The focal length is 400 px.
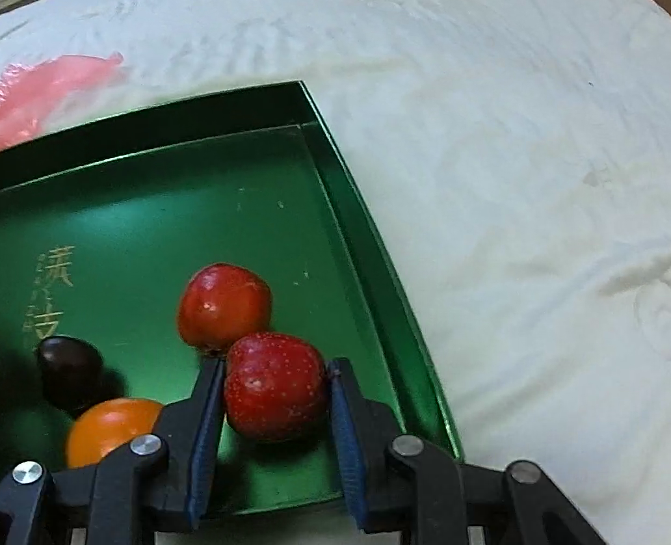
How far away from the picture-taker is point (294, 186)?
208 millimetres

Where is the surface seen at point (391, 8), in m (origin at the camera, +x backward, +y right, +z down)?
(-0.413, 0.080, -0.321)

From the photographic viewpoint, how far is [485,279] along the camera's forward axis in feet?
0.55

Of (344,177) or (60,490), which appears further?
(344,177)

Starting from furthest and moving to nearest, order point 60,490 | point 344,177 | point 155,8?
point 155,8 > point 344,177 > point 60,490

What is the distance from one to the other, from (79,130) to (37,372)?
6.01 inches

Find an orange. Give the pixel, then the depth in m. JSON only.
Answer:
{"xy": [112, 431], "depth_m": 0.093}

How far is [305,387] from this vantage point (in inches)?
4.06

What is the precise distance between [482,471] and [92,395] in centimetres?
13.2

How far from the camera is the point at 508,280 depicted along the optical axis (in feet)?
0.55

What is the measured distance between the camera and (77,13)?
54.5 cm

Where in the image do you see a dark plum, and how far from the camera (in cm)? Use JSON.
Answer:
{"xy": [69, 369], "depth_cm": 11.4}

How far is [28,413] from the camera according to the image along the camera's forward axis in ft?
0.39

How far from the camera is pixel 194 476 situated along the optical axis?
0.228 ft

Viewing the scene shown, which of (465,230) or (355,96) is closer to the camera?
(465,230)

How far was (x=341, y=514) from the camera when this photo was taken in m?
0.11

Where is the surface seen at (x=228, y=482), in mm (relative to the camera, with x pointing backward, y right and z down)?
(-116, -33, 70)

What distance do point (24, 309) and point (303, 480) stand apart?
151 millimetres

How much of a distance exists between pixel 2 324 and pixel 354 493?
0.584 ft
